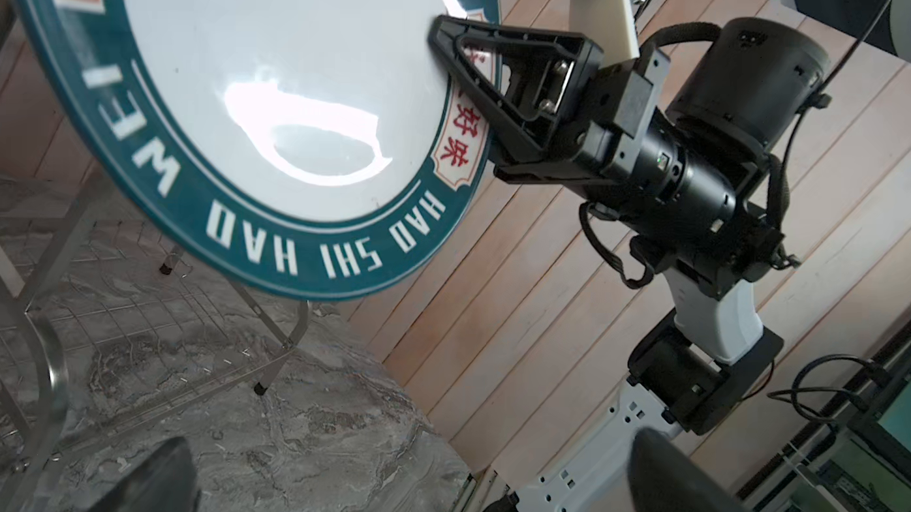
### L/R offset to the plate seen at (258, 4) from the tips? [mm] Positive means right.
-51

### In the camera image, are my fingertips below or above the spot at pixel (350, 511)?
above

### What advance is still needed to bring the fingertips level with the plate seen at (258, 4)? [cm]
10.6

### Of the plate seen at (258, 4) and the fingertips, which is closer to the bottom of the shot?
the fingertips

